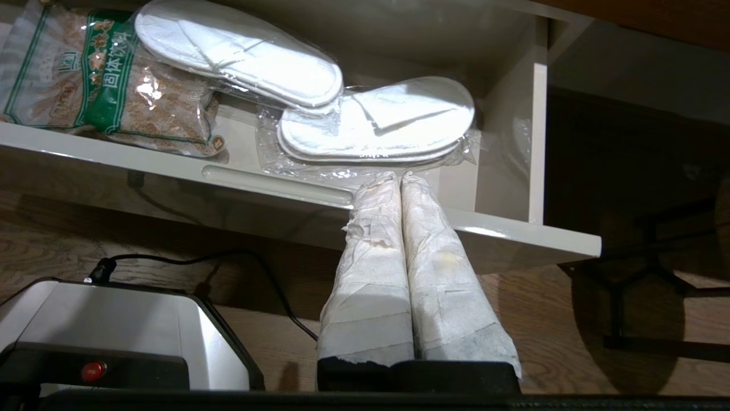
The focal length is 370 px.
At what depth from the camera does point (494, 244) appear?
342 millimetres

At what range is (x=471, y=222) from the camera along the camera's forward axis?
31.3 cm

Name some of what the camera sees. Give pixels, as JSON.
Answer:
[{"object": "black cable", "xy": [280, 294]}]
